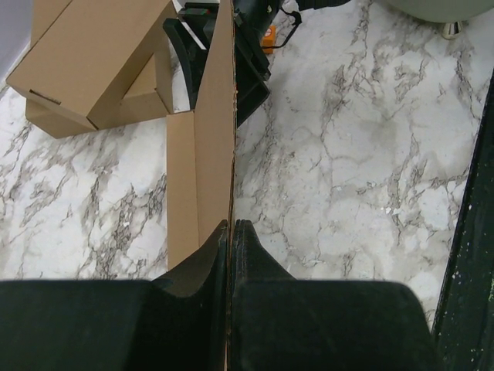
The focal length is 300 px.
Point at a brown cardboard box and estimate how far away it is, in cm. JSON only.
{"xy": [86, 61], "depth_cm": 37.9}
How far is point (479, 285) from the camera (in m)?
0.355
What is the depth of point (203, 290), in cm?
6.7
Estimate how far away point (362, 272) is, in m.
0.368
